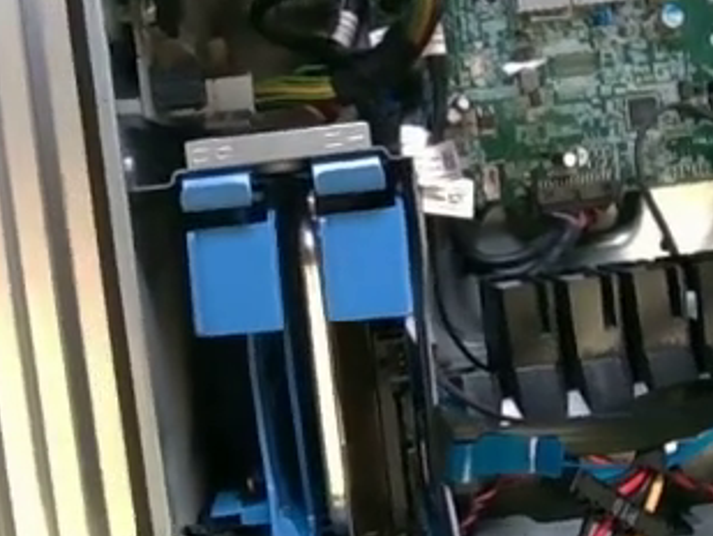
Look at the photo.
Give me the range from the camera to the spot at pixel (404, 532).
23.2 centimeters.
i need the depth for the spot at pixel (98, 343)
37.9 centimeters.
distance from camera to the spot at pixel (160, 93)?
22.7 centimeters.
